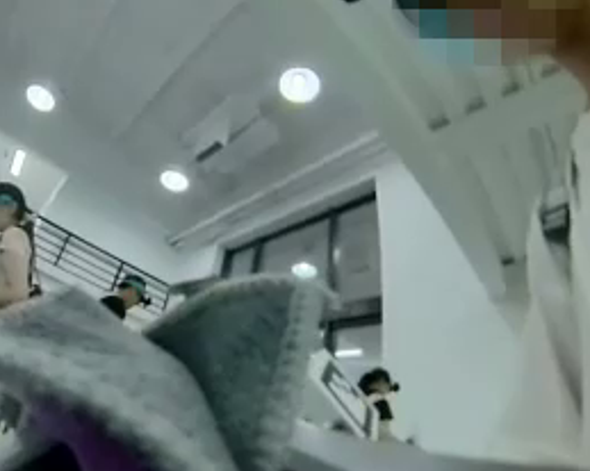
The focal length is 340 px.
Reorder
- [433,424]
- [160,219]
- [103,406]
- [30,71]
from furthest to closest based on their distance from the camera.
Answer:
[160,219]
[30,71]
[433,424]
[103,406]

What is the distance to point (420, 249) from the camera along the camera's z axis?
4.186 metres

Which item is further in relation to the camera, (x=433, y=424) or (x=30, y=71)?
(x=30, y=71)

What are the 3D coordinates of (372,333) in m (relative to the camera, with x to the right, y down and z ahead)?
(1.027, 1.237, 4.595)

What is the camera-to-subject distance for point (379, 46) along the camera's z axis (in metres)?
1.720

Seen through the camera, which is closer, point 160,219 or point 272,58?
point 272,58

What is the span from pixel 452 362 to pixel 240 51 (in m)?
4.940

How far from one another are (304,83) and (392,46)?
9.387 ft

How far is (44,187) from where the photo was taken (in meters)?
5.817

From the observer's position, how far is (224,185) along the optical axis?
23.536 feet

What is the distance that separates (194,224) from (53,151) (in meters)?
3.367

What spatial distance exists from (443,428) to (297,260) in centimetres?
343.7

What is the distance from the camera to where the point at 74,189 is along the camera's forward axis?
582.7 centimetres

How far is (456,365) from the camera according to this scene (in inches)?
134.06

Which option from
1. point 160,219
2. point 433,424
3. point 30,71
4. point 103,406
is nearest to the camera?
point 103,406

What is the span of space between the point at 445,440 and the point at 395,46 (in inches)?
129.00

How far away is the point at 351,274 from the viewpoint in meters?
5.195

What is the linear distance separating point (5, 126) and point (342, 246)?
6486 millimetres

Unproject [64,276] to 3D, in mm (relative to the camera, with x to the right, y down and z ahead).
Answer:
(-4012, 758, 5158)

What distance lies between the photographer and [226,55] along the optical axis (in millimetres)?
5089

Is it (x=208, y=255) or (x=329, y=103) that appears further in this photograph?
(x=208, y=255)

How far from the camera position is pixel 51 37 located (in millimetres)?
4375

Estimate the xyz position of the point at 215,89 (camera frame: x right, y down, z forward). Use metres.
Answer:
(-1.225, -2.497, 5.555)
